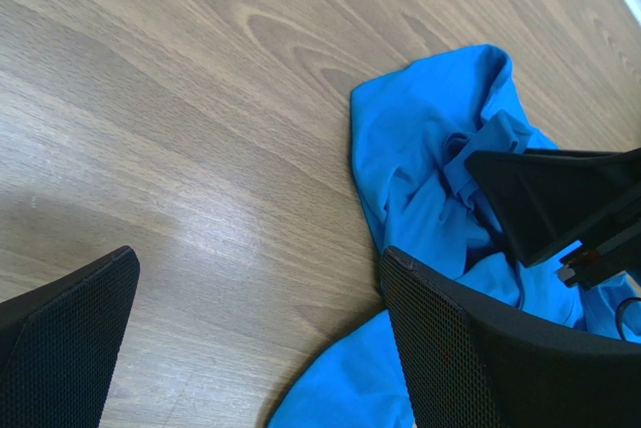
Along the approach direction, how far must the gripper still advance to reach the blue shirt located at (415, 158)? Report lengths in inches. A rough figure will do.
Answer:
5 in
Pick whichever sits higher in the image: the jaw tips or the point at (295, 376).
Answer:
the jaw tips
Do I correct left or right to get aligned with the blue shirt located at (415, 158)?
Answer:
right
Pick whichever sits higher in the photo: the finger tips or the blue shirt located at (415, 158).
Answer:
the blue shirt located at (415, 158)
